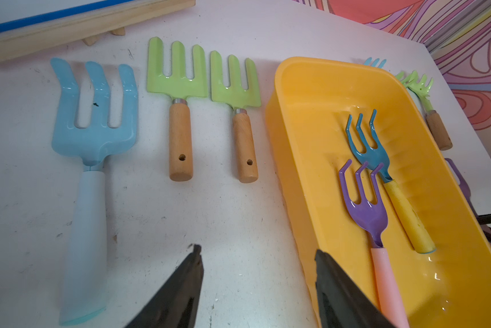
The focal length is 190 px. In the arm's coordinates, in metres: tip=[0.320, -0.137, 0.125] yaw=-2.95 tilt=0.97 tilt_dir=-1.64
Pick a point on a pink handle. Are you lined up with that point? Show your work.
Pink handle: pixel (391, 302)
Where the gripper would land if lowered vertically: (216, 260)
Offset right in the picture ≈ 0.207 m
Offset up in the picture ≈ -0.043 m
Picture right, in the arm's axes = (cos(yaw), sin(yaw)) = (cos(-2.95), sin(-2.95)) = (-0.982, -0.190)
Picture up, in the arm's axes = (-sin(yaw), cos(yaw)) = (0.190, -0.982)
Move = offset right · picture right + offset up · picture up = 0.207 · (-0.982, -0.190) + (-0.043) · (0.190, -0.982) = (-0.211, 0.003) m
Goal = tip + move = (0.320, -0.137) + (-0.211, 0.003) = (0.109, -0.134) m
Distance to move = √((-0.211)² + 0.003²) = 0.211 m
Lined up (within 0.02 m)? 0.211 ≥ 0.02, so no
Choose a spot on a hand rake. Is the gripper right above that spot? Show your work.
Hand rake: pixel (93, 142)
Where the gripper would land if lowered vertically: (216, 260)
Offset right in the picture ≈ -0.126 m
Offset up in the picture ≈ 0.093 m
Picture right, in the arm's axes = (cos(yaw), sin(yaw)) = (cos(-2.95), sin(-2.95)) = (-0.982, -0.190)
Picture up, in the arm's axes = (-sin(yaw), cos(yaw)) = (0.190, -0.982)
Move = offset right · picture right + offset up · picture up = -0.126 · (-0.982, -0.190) + 0.093 · (0.190, -0.982) = (0.141, -0.067) m
Goal = tip + move = (0.320, -0.137) + (0.141, -0.067) = (0.461, -0.204) m
Distance to move = √(0.141² + (-0.067)²) = 0.156 m
Lined up (within 0.02 m)? 0.156 ≥ 0.02, so no
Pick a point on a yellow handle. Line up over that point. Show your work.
Yellow handle: pixel (419, 237)
Where the gripper would land if lowered vertically: (216, 260)
Offset right in the picture ≈ 0.285 m
Offset up in the picture ≈ 0.025 m
Picture right, in the arm's axes = (cos(yaw), sin(yaw)) = (cos(-2.95), sin(-2.95)) = (-0.982, -0.190)
Picture up, in the arm's axes = (-sin(yaw), cos(yaw)) = (0.190, -0.982)
Move = offset right · picture right + offset up · picture up = 0.285 · (-0.982, -0.190) + 0.025 · (0.190, -0.982) = (-0.275, -0.079) m
Goal = tip + move = (0.320, -0.137) + (-0.275, -0.079) = (0.045, -0.216) m
Distance to move = √((-0.275)² + (-0.079)²) = 0.286 m
Already lined up (within 0.02 m)? 0.286 ≥ 0.02, so no
